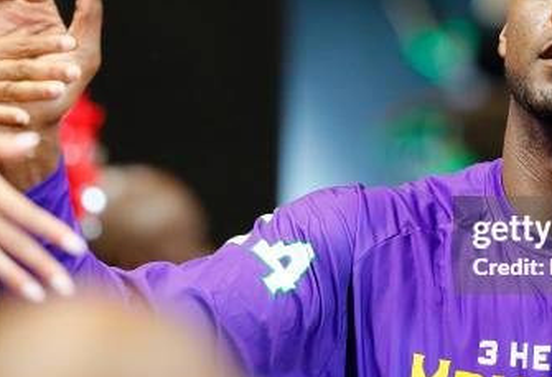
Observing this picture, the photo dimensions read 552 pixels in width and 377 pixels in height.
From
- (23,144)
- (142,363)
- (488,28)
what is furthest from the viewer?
(488,28)

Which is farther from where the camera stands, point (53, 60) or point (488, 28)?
point (488, 28)

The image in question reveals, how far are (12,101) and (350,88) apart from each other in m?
7.56

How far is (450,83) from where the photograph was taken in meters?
12.5

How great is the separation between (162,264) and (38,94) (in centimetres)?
64

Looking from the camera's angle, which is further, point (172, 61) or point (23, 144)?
point (172, 61)

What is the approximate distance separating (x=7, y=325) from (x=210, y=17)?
5.87 meters

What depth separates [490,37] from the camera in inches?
451

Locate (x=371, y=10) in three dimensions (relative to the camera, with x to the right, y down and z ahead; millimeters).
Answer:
(414, -771, 13464)

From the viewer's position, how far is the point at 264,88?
9.39 meters

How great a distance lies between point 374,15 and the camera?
13.5 metres

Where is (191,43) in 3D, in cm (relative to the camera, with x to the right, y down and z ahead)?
(-26, -44, 950)

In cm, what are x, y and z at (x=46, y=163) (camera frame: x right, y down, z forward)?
(-42, -5, 577)

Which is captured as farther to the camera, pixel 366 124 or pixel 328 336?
pixel 366 124

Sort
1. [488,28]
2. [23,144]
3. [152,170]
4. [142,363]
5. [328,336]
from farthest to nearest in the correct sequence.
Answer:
[488,28] > [152,170] > [328,336] > [23,144] > [142,363]

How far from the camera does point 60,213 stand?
19.1ft

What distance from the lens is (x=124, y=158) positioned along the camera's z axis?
30.4 ft

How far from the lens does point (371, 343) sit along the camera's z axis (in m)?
6.18

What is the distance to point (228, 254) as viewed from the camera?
6.20 m

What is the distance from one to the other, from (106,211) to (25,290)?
10.4 ft

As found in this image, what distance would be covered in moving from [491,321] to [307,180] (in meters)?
6.44

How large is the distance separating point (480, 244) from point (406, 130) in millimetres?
5923

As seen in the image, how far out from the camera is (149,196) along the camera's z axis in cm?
849
